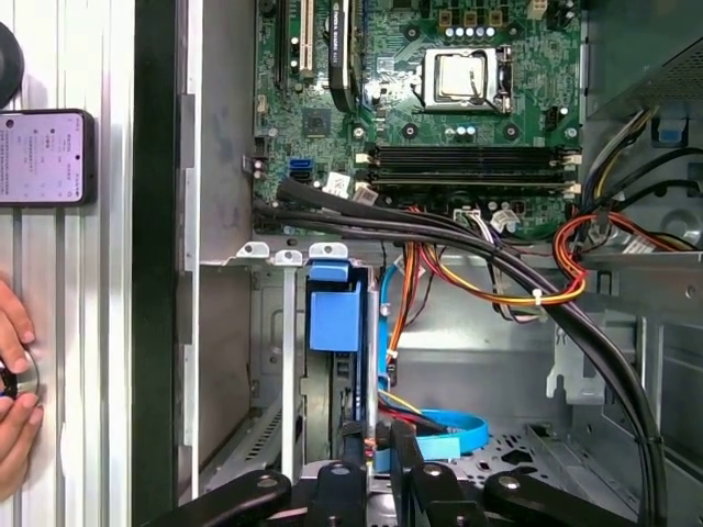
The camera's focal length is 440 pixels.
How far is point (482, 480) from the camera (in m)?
0.265
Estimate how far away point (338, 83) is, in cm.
26.4
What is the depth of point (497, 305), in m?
0.280
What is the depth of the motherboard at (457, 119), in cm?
33.1
